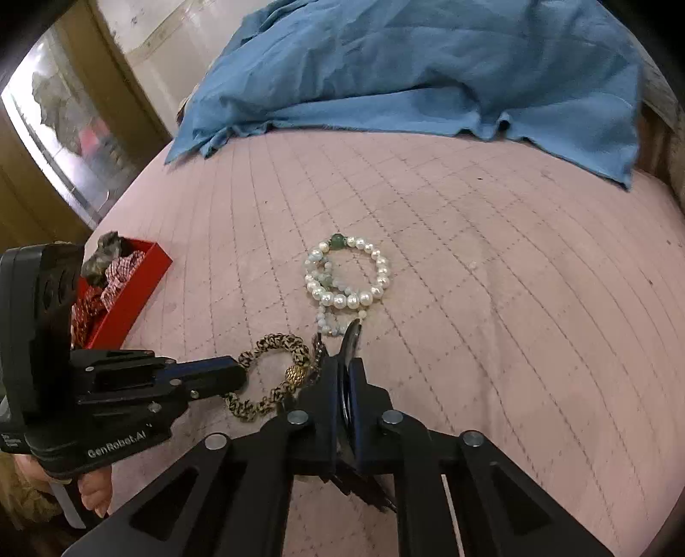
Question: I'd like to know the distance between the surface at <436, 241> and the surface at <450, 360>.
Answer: ~0.095 meters

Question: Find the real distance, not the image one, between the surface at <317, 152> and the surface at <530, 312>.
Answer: ~0.317 meters

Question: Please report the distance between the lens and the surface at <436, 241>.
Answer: ~0.193 meters

